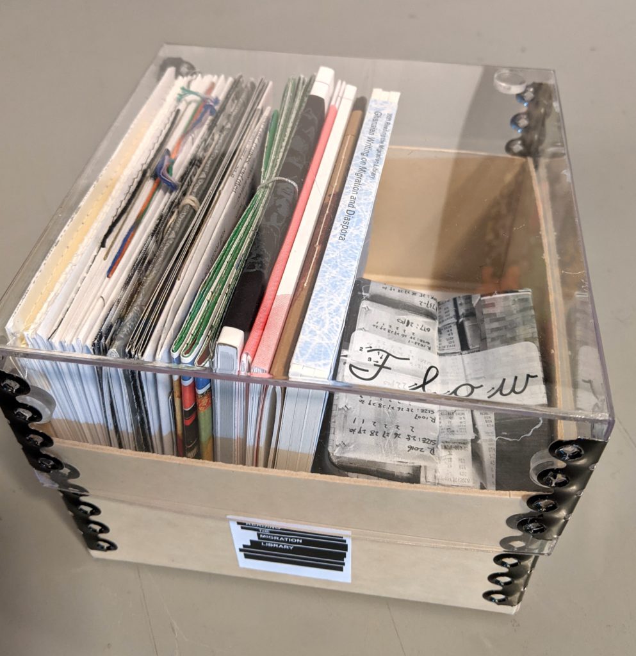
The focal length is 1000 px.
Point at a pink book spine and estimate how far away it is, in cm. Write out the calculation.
Location: (289, 239)
Edge pixels: (248, 357), (334, 105)
Apparent size = √((334 - 248)² + (357 - 105)²) = 266 px
Real size ≈ 16.1 cm
Depth = focal length · real size / apparent size = 1000 · 16.1 / 266 = 60.5 cm
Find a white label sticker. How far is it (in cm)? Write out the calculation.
Location: (293, 549)
Edge pixels: (232, 537), (351, 559)
Apparent size = √((351 - 232)² + (559 - 537)²) = 121 px
Real size ≈ 7.7 cm
Depth = focal length · real size / apparent size = 1000 · 7.7 / 121 = 63.6 cm
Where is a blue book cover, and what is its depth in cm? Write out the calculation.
Location: (344, 245)
Edge pixels: (309, 377), (387, 93)
Apparent size = √((387 - 309)² + (377 - 93)²) = 295 px
Real size ≈ 17.9 cm
Depth = focal length · real size / apparent size = 1000 · 17.9 / 295 = 60.7 cm
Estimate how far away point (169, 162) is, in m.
0.663
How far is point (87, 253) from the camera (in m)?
0.598
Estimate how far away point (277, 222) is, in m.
0.620
